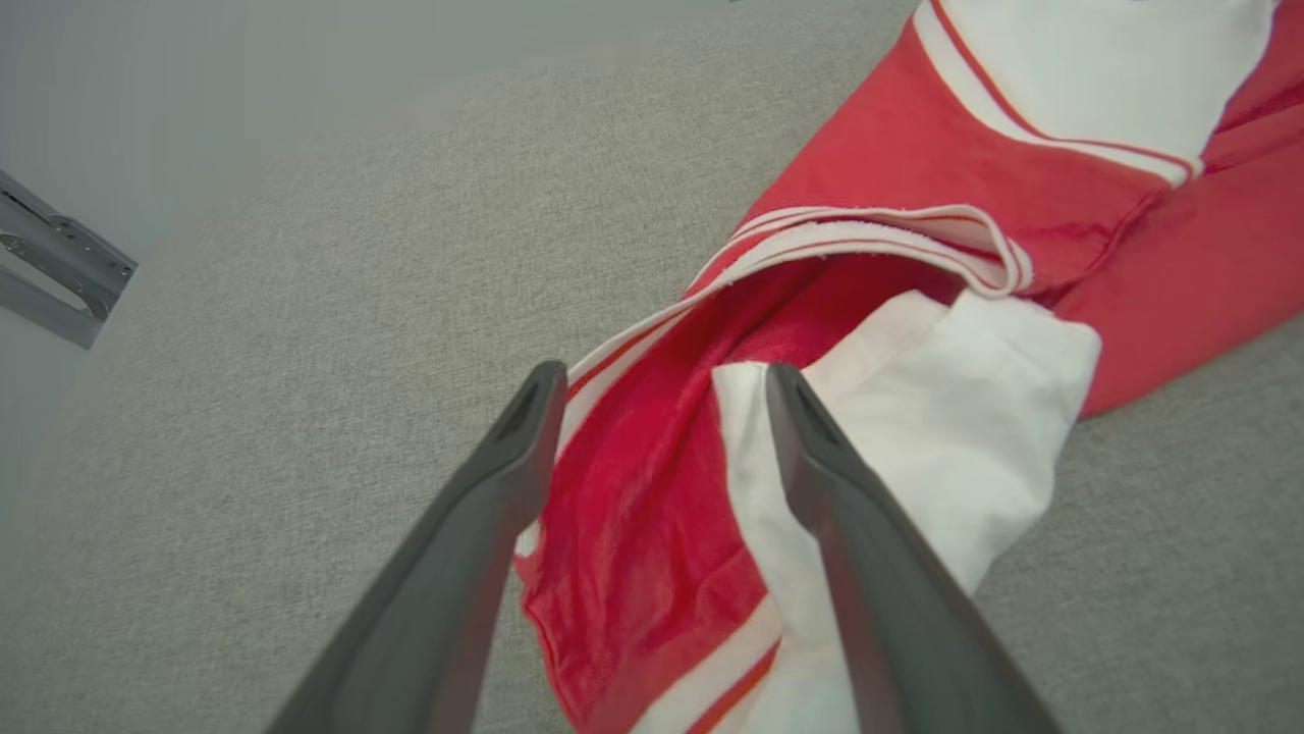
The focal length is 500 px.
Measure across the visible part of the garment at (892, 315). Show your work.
Actual size ≈ 12.7 cm
Opposite edges: (774, 184), (1050, 491)
Size in pixels = √((1050 - 774)² + (491 - 184)²) = 413 px
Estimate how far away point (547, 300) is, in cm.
20.6
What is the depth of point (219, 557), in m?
0.18
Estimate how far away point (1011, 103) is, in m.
0.19
